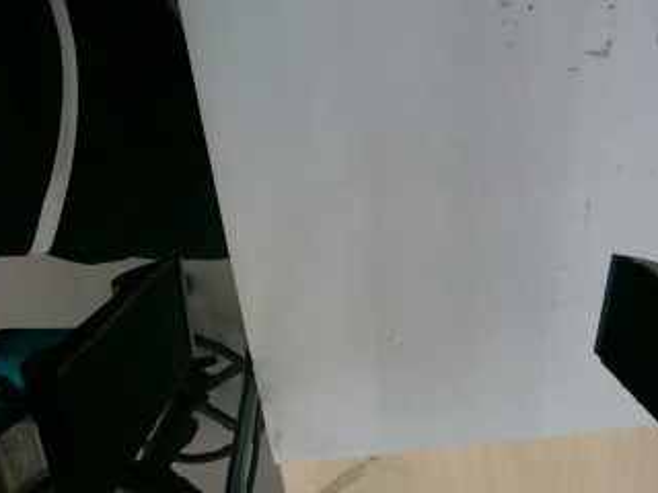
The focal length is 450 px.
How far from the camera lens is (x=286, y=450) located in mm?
336

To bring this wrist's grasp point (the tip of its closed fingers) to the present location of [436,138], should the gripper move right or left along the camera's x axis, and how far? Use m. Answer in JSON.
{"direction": "right", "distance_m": 0.053}

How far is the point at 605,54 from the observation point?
0.253 meters

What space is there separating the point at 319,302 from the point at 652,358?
228 mm

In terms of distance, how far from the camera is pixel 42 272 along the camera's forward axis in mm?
953

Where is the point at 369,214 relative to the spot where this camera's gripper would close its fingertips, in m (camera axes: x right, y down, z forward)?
(0.013, -0.029, 0.170)

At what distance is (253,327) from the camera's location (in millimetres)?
306

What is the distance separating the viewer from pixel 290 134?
26.7cm

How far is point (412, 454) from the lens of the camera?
35.5 cm

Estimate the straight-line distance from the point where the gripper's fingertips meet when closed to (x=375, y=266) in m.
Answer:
0.181

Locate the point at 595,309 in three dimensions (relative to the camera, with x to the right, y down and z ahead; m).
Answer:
(0.185, 0.044, 0.303)

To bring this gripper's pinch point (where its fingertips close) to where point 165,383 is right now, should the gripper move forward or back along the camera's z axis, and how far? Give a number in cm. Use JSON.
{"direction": "back", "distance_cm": 2.4}

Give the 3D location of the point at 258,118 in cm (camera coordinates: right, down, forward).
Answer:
(-4.1, -7.6, 26.4)

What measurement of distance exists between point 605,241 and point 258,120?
0.237 metres

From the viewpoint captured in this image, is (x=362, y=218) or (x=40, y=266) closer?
(x=362, y=218)

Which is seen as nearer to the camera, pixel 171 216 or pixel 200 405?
pixel 171 216

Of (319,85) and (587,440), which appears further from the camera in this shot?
(587,440)

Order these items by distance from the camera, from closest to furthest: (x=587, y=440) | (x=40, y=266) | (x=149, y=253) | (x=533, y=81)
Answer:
(x=533, y=81) → (x=587, y=440) → (x=149, y=253) → (x=40, y=266)

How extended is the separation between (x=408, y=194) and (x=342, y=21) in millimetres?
106

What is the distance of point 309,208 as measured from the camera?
11.05 inches

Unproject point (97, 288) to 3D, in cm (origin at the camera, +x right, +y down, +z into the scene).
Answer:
(-49.2, 9.0, 96.3)

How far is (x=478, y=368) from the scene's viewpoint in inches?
12.44

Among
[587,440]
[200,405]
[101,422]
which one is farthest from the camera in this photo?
[200,405]

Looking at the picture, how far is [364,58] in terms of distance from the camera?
9.98 inches

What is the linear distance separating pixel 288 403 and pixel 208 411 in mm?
663

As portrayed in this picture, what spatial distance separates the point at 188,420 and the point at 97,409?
79.7 centimetres

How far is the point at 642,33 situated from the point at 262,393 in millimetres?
331
